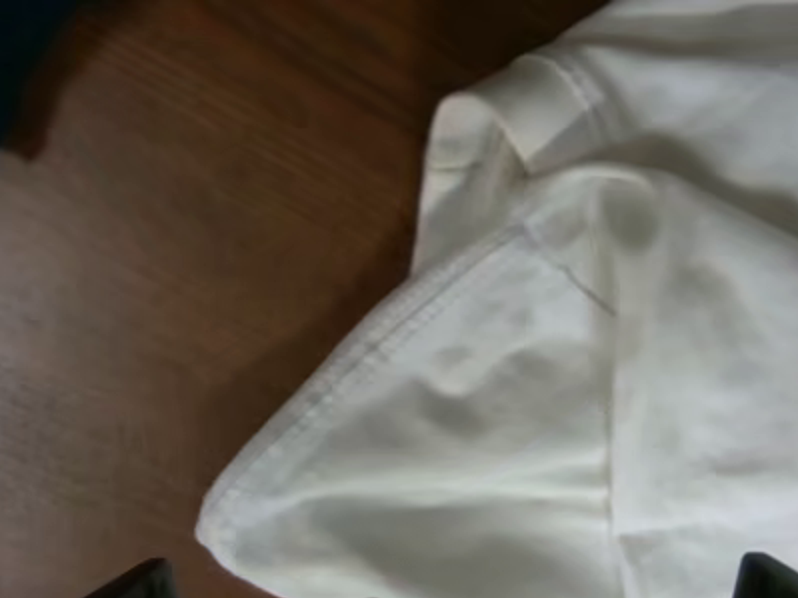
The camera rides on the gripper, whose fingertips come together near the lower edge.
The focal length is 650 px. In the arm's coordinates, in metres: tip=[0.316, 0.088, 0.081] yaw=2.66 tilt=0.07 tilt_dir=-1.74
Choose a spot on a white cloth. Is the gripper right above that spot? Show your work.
White cloth: pixel (761, 207)
Where the gripper would land: (467, 359)
Offset right in the picture: about 0.073 m
Offset up in the picture: about 0.043 m
Picture right, in the arm's axes = (cos(yaw), sin(yaw)) = (cos(2.66), sin(2.66)) = (-0.886, 0.463)
Picture up, in the arm's axes = (-sin(yaw), cos(yaw)) = (-0.463, -0.886)
Move = offset right * picture right + offset up * picture up = 0.073 * (-0.886, 0.463) + 0.043 * (-0.463, -0.886) = (-0.085, -0.004) m
New position = tip + move = (0.316, 0.088) + (-0.085, -0.004) = (0.231, 0.084) m
Length of the move = sqrt((-0.085)^2 + (-0.004)^2) = 0.085 m
Lined up (within 0.02 m)? 0.085 >= 0.02, so no
